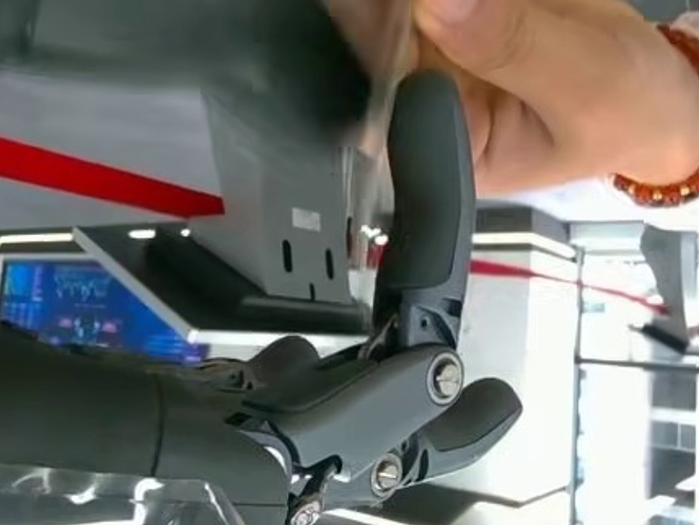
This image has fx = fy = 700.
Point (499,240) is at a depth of 5.14 metres.
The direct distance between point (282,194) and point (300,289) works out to 0.15 metres.
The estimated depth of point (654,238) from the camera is 3.21 metres.
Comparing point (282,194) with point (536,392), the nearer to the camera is point (282,194).
